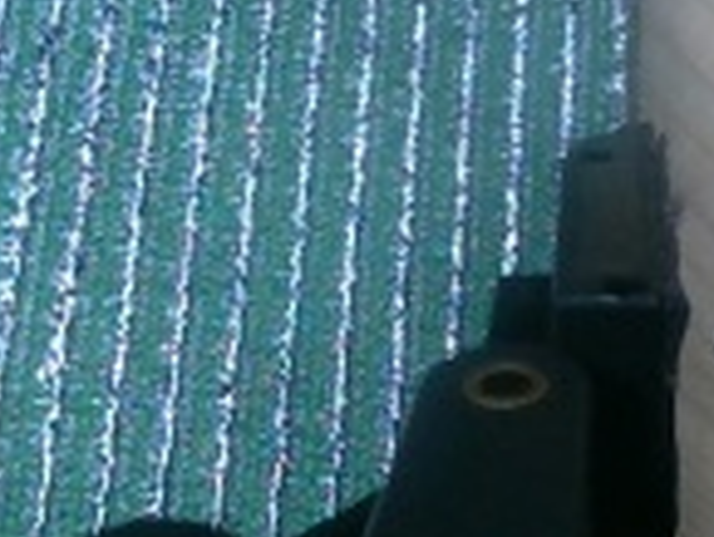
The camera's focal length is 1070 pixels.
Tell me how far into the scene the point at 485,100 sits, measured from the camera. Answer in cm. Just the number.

14.0

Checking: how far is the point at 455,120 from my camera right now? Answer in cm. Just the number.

14.1

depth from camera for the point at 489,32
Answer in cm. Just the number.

14.2

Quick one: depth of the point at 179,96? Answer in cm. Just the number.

14.5

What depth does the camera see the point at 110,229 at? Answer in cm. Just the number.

14.3

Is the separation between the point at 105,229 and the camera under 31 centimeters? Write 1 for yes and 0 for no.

1

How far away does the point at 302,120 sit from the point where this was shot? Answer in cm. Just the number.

14.3

